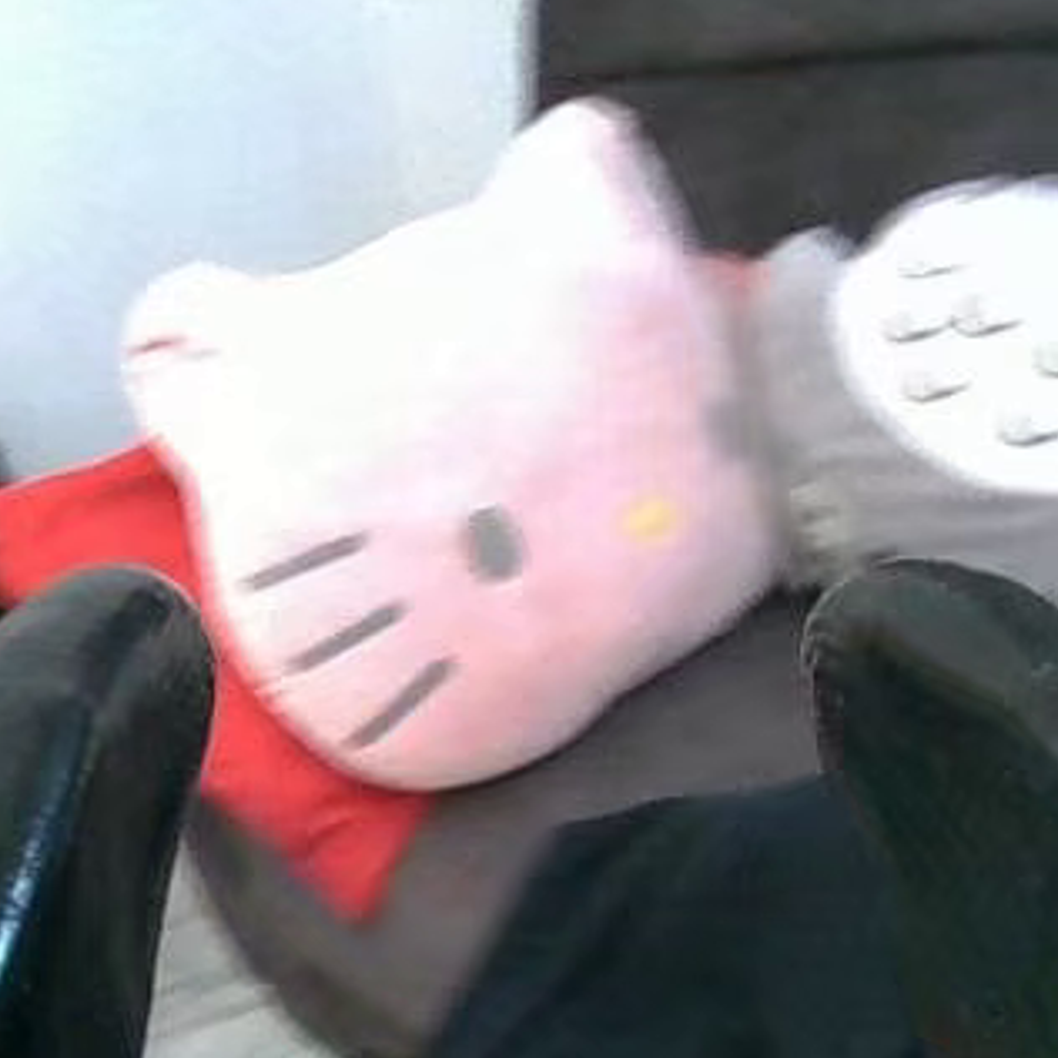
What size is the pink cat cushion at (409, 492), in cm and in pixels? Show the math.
Real size ≈ 34.3 cm
Edges: (207, 580), (724, 357)
Size in pixels = √((724 - 207)² + (580 - 357)²) = 563 px
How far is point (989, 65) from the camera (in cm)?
88.2
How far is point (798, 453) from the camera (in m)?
0.79
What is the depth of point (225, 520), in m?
0.76
